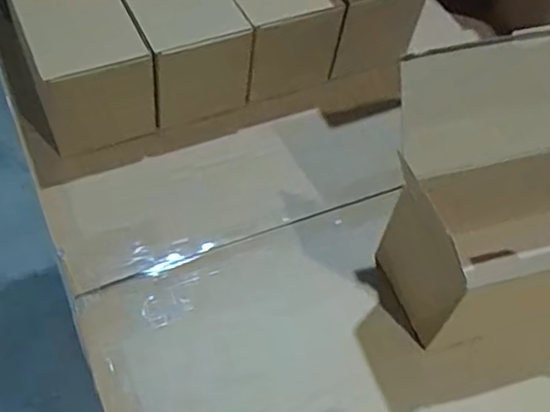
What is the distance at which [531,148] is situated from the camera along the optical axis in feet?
1.640

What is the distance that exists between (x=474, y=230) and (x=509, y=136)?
96mm

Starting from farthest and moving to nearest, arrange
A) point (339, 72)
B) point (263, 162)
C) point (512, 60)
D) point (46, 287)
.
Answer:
point (46, 287) > point (339, 72) > point (263, 162) > point (512, 60)

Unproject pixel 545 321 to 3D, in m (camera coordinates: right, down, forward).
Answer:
(0.203, 0.087, 0.516)

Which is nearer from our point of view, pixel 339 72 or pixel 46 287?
pixel 339 72

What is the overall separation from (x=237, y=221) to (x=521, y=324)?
0.232m

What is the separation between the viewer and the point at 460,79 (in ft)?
1.519

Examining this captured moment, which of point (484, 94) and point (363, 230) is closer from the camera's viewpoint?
point (484, 94)

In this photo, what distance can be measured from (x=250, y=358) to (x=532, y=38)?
0.303 m

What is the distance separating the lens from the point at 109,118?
55.6 centimetres

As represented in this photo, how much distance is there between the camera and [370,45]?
637mm

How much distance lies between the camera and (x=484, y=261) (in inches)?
21.72

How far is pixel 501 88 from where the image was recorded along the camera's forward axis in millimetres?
477

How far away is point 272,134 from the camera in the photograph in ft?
1.963

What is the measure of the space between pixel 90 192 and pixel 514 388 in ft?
1.192

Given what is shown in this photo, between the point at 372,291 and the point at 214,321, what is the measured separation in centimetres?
12.8

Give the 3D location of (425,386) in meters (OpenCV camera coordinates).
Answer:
(0.111, 0.135, 0.503)

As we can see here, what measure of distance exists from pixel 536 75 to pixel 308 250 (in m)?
0.214

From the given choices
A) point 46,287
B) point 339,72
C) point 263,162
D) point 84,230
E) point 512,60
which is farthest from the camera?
point 46,287

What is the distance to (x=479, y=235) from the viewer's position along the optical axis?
56.1 centimetres

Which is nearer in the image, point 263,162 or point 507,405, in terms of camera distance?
point 507,405

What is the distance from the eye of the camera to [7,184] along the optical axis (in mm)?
1391

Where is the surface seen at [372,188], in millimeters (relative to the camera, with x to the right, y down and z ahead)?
(86, -16, 590)
